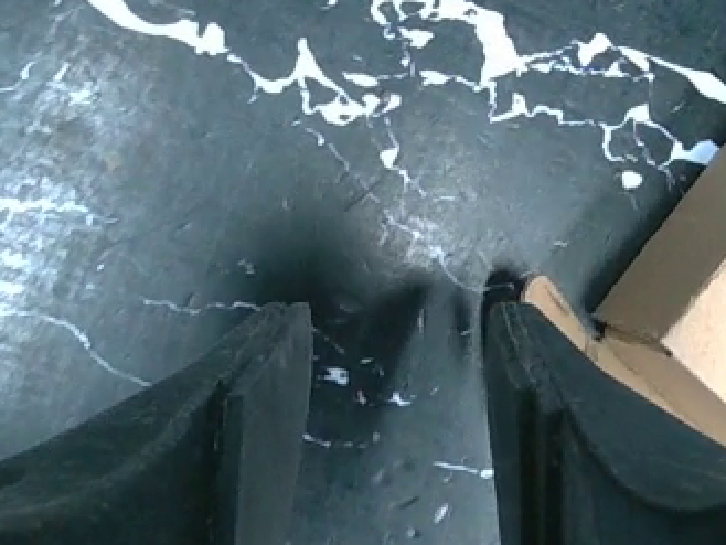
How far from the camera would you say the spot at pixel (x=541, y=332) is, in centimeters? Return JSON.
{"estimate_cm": 13}
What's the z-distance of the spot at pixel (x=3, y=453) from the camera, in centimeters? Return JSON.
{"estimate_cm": 17}
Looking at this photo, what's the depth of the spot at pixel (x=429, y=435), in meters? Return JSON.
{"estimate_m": 0.18}
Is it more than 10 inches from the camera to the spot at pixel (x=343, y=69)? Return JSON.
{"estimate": false}
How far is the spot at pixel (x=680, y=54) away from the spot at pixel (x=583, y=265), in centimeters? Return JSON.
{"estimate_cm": 5}
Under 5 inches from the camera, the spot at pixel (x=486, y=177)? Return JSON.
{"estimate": false}
